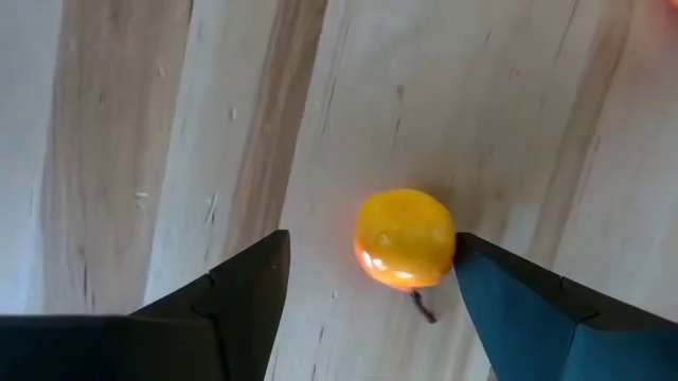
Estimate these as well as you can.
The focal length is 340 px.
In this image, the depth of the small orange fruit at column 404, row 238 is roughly 9.9 cm.
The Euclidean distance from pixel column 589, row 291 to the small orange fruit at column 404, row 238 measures 4.5 cm.
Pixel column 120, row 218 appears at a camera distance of 12.4 cm.
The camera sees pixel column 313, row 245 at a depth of 12.3 cm.
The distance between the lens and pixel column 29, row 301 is 12.8 cm.
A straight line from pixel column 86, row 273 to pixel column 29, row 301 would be 2.5 cm long.
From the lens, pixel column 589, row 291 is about 6.7 cm away.
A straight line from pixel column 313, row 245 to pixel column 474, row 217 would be 5.8 cm long.
